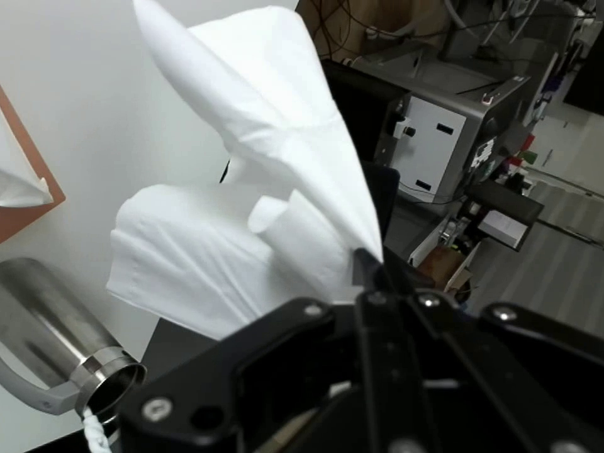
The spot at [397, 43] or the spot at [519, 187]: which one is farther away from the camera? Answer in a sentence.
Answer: My answer is the spot at [519, 187].
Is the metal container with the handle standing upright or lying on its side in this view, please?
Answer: It appears tilted in this view
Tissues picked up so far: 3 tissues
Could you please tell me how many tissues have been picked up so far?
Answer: So far, 3 tissues have been picked up.
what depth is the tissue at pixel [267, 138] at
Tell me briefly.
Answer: Roughly 0.17 m from the viewpoint.
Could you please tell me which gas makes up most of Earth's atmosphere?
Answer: Nitrogen
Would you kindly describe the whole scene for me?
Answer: A black gripper is holding a crumpled white tissue or cloth above a pale surface. A shiny metal container with a handle is at the lower left, near a brownish-orange flat item with something white on it. Behind them on the right is a cluttered area with electronic equipment, cables and assorted small items.
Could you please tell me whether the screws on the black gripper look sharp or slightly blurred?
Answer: Slightly blurred
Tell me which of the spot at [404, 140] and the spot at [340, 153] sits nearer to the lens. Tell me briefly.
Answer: The spot at [340, 153], I think.
